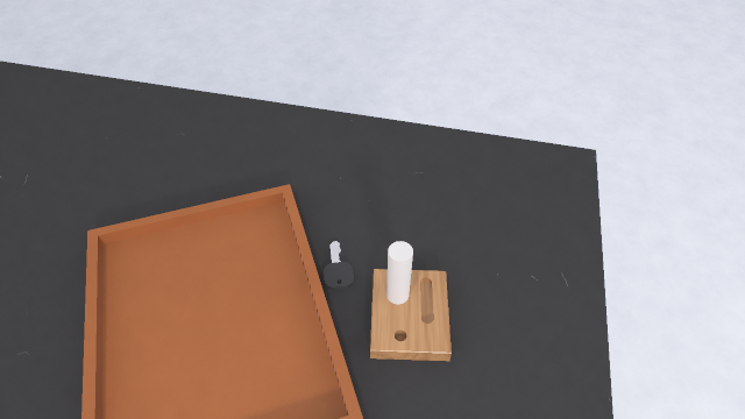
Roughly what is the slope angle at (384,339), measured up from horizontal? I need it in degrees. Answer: Around 0 degrees
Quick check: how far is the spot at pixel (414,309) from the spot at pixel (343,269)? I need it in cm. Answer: Around 6.7 centimeters
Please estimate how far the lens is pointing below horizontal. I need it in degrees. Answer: Around 49 degrees
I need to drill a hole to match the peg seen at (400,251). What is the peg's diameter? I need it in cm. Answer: Around 1.7 centimeters
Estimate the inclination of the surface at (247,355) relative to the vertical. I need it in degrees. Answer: Around 90 degrees
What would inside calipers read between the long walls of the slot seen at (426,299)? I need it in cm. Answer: Around 0.9 centimeters
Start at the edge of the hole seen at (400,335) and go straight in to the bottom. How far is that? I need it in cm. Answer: Around 0.9 centimeters
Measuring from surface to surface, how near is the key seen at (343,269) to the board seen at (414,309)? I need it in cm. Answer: Around 1.5 centimeters
